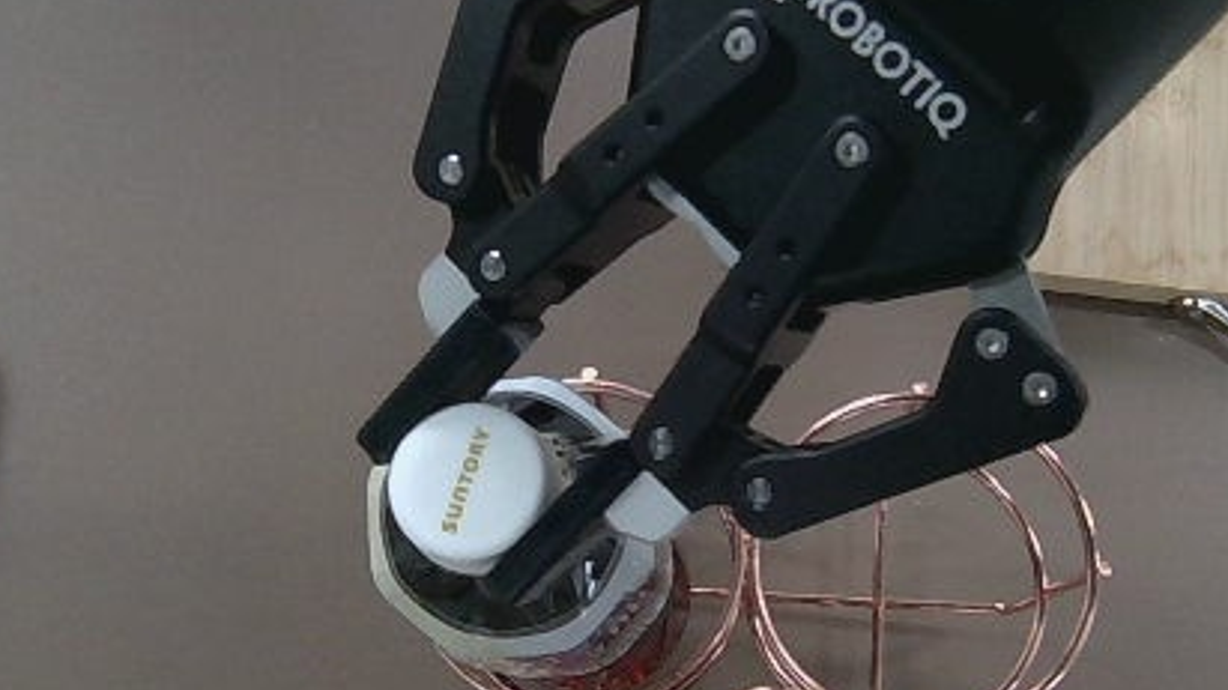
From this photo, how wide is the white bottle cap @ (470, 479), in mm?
30 mm
